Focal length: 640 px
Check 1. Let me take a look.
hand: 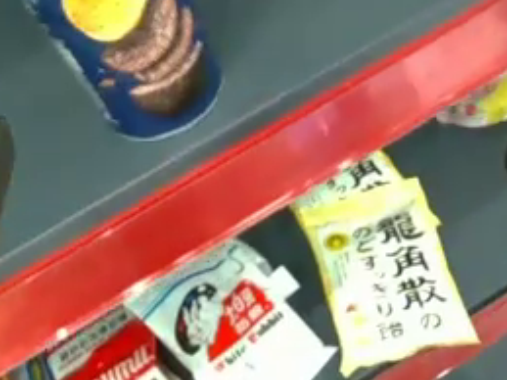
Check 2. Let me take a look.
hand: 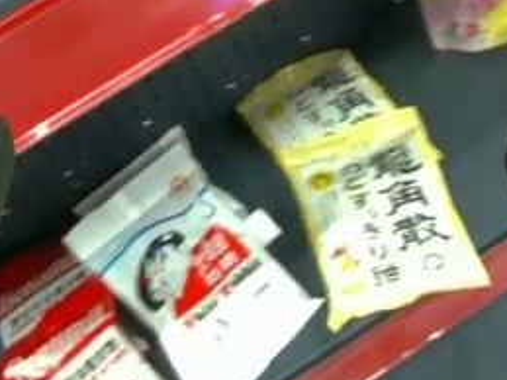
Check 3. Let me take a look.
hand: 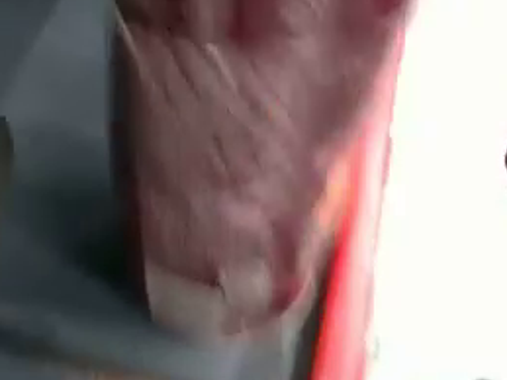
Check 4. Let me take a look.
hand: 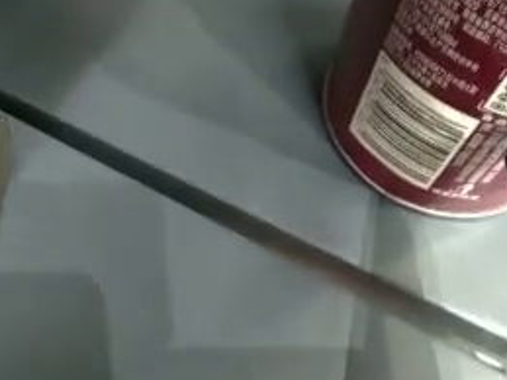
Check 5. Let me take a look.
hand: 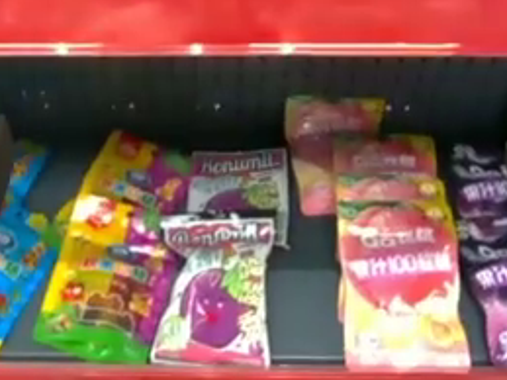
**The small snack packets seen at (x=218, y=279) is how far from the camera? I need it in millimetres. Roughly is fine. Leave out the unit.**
596

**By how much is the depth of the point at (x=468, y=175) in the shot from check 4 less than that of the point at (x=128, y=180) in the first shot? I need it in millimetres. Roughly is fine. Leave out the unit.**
150

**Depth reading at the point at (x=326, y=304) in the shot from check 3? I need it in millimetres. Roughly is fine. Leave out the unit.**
228

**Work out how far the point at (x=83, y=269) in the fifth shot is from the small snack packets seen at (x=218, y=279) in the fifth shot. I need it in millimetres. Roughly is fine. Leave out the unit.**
127

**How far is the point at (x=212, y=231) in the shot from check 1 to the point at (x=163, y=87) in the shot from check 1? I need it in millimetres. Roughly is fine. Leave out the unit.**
75

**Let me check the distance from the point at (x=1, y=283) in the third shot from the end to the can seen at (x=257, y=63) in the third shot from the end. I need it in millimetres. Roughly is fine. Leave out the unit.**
137

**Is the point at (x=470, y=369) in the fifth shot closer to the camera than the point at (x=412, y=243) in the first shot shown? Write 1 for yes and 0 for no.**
1

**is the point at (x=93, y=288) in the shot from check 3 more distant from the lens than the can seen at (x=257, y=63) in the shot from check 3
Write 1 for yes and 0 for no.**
1

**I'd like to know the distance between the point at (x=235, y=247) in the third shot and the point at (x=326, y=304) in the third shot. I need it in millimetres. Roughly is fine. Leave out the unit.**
64

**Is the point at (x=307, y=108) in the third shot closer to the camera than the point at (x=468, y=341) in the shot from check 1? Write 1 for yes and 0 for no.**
1

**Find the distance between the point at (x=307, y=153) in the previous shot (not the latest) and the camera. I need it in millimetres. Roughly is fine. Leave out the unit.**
179

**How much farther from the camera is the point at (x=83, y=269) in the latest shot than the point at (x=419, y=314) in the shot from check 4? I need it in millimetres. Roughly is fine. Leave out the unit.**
441

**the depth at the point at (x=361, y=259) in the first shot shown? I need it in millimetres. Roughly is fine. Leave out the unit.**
688

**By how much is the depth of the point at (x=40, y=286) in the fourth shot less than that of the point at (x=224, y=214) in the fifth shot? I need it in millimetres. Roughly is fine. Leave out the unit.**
486

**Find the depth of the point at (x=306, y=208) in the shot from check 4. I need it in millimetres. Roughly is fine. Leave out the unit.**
171

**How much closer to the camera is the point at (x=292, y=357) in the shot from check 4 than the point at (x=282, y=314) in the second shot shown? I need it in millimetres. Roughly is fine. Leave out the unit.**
402

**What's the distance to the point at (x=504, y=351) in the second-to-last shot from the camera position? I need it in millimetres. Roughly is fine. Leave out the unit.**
158

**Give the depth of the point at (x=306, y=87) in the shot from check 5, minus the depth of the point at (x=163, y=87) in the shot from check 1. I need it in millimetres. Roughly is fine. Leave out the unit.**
419

